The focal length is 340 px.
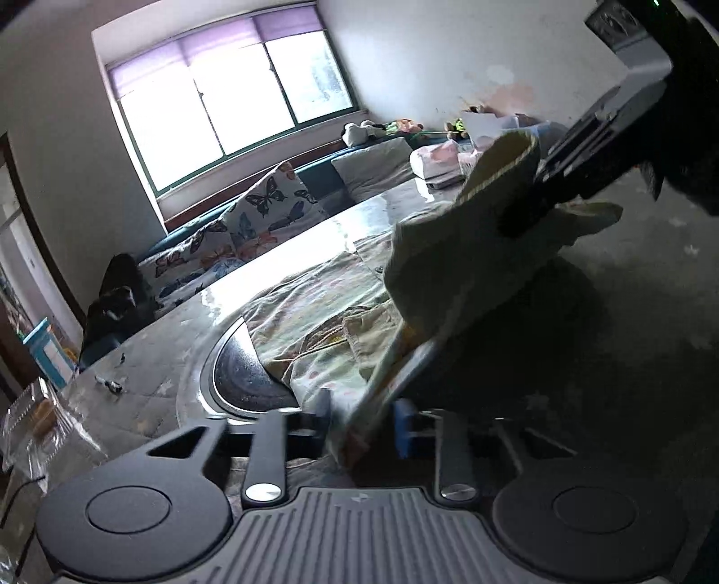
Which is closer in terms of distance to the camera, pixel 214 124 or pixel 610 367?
pixel 610 367

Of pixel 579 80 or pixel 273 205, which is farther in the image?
pixel 273 205

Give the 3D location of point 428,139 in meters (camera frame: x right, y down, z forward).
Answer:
(0.489, -1.321, 2.221)

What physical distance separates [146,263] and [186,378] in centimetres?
169.5

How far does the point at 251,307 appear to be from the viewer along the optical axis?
410mm

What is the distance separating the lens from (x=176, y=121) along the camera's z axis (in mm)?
2103

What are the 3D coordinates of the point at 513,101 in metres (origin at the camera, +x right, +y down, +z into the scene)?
(0.928, -1.321, 1.583)

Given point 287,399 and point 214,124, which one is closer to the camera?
point 287,399

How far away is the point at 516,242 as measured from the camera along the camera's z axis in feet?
0.601

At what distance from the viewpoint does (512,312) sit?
0.780ft

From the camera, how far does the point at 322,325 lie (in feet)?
1.006

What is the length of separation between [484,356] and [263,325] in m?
0.238

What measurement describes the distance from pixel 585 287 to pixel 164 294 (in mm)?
1880

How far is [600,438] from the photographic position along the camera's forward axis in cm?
13.0

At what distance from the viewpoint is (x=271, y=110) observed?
2467 millimetres

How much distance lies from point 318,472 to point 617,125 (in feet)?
0.805

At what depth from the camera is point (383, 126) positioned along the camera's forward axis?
2.295 m

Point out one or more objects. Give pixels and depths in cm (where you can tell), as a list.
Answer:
- shirt (315, 333): 30.3 cm
- raised cuff (472, 243)
